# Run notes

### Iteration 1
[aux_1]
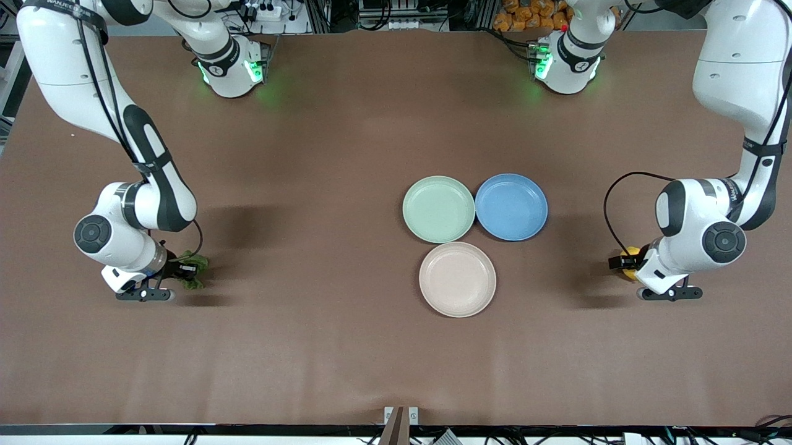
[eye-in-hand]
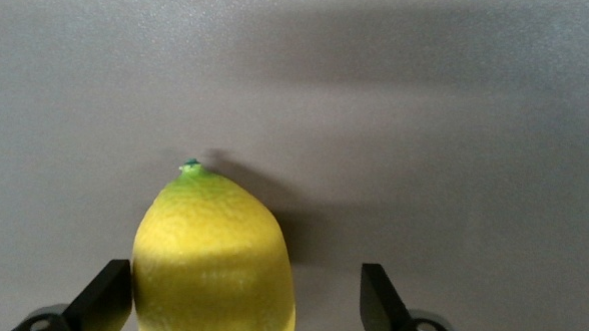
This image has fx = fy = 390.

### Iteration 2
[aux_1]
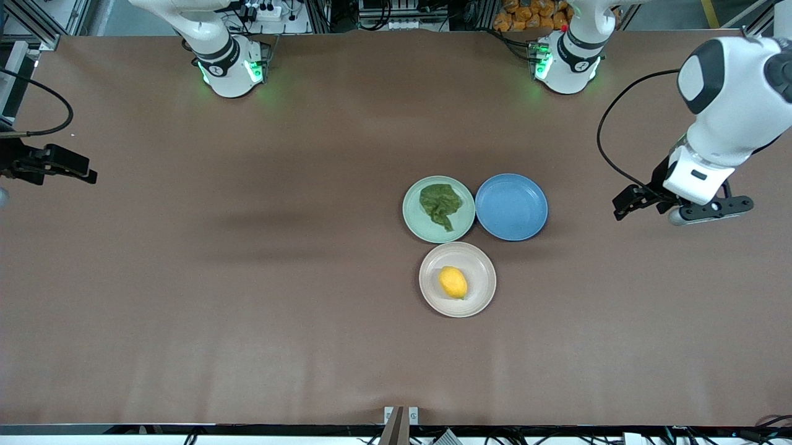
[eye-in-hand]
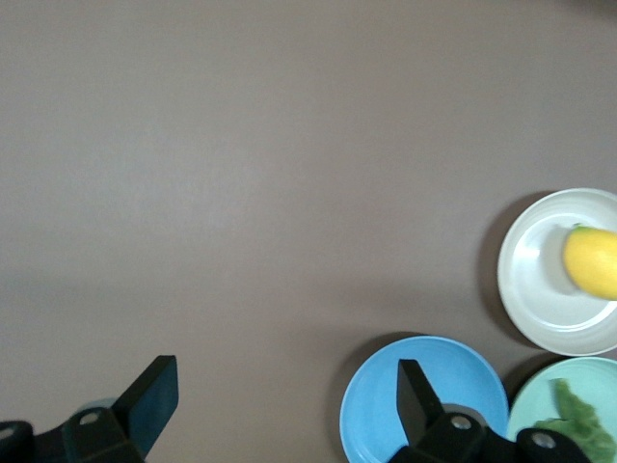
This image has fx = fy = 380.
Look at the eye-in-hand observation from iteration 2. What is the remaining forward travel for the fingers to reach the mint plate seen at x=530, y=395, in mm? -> About 266 mm
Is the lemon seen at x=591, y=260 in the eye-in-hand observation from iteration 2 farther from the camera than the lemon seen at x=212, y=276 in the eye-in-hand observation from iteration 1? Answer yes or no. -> Yes
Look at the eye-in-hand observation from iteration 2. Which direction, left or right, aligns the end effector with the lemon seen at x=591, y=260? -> Right
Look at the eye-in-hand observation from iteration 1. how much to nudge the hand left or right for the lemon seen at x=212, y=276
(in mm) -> 9 mm left
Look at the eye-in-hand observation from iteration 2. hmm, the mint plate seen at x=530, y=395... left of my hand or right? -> Right
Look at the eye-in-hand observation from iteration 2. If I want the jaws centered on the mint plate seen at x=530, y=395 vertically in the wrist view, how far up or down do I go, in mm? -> 153 mm down
